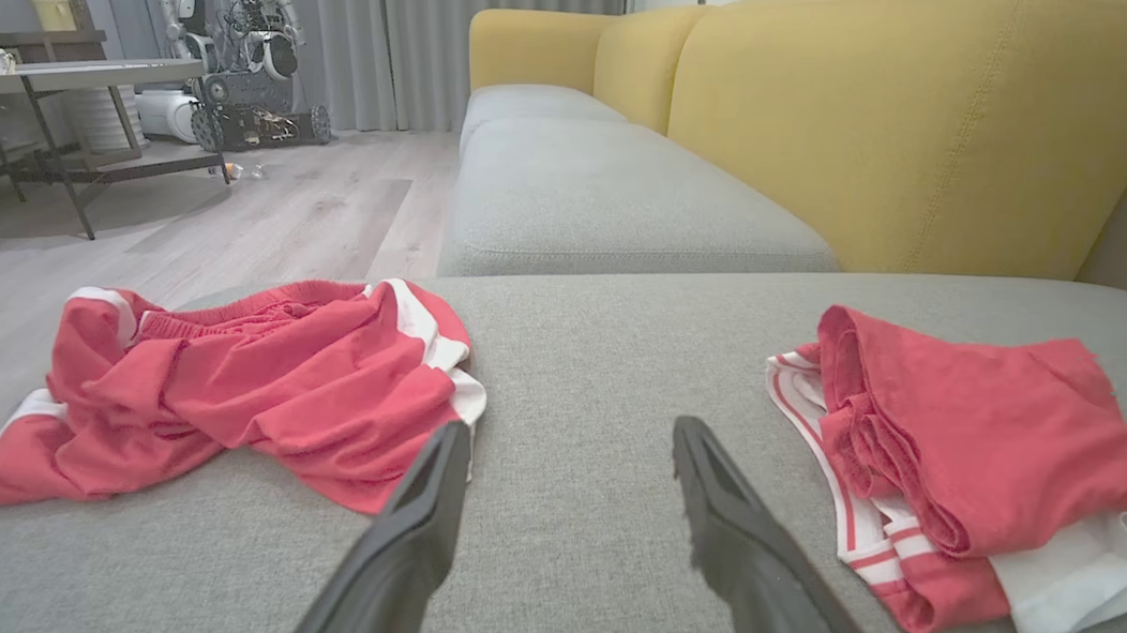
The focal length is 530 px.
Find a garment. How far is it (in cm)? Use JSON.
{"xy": [1022, 514], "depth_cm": 20.9}
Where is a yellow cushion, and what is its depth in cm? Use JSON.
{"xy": [646, 35], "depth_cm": 172.9}
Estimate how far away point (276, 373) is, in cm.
28.1
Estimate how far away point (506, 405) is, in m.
0.31
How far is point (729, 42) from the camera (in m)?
1.19
